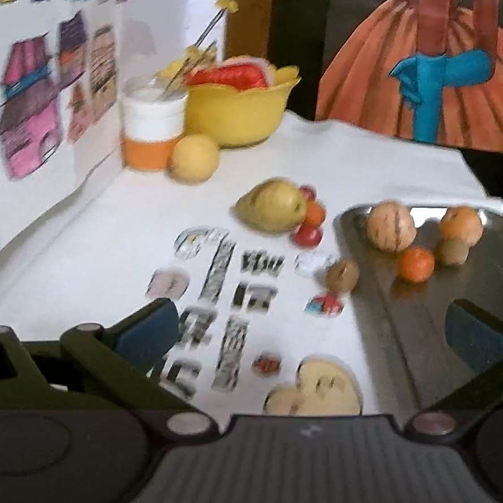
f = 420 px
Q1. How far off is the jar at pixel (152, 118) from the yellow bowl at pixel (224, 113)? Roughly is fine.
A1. It comes to 11 cm.

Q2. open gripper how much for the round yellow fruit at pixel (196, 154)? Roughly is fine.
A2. The round yellow fruit at pixel (196, 154): about 6 cm.

